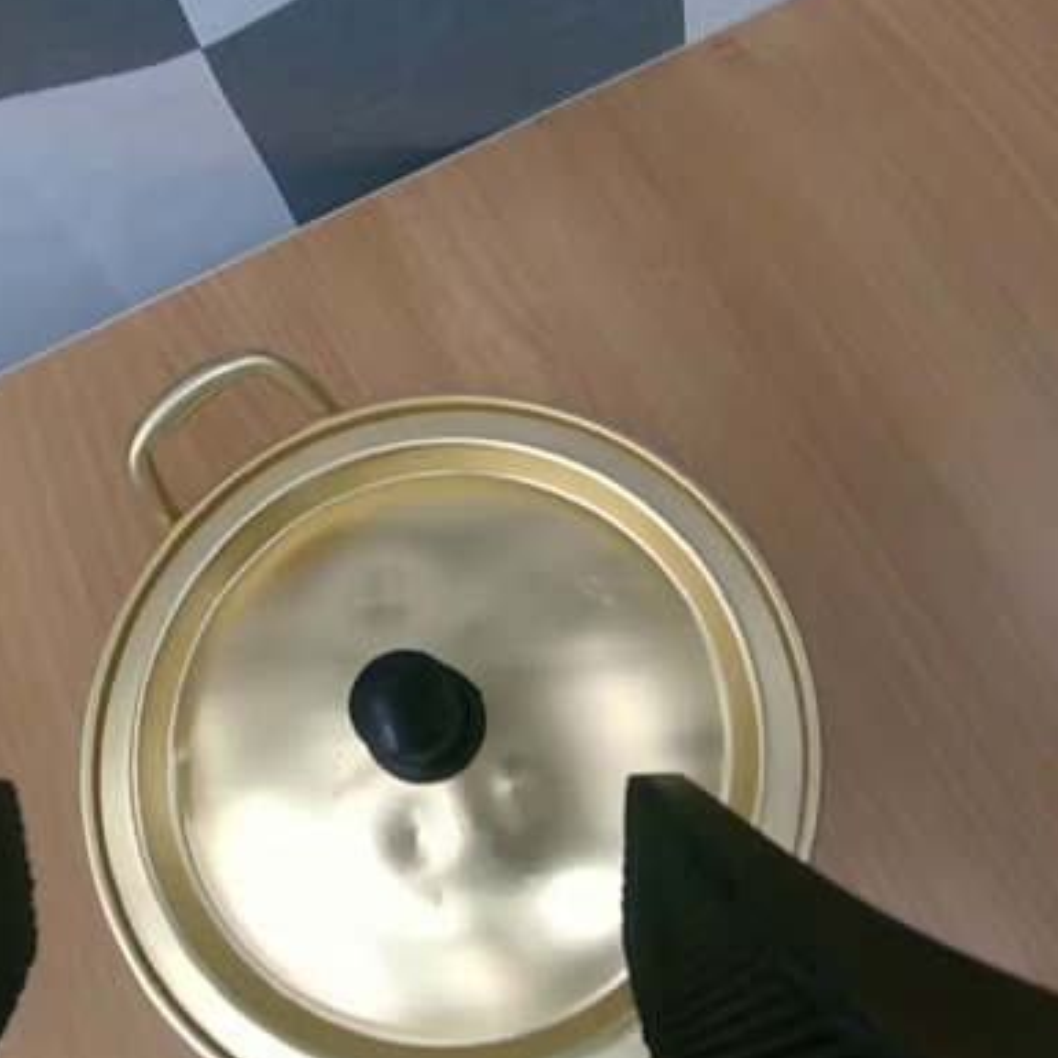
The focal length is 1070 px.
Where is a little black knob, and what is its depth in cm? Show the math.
Pixel: (416, 710)
Edges: (358, 678), (474, 756)
Apparent span = √((474 - 358)² + (756 - 678)²) = 140 px
Real span ≈ 3.0 cm
Depth = focal length × real span / apparent span = 1070 × 3.0 / 140 = 22.9 cm
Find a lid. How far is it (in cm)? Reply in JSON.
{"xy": [449, 853], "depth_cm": 23.3}
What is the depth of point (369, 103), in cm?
36.2
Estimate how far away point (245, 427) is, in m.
0.363
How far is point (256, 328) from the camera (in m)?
0.374
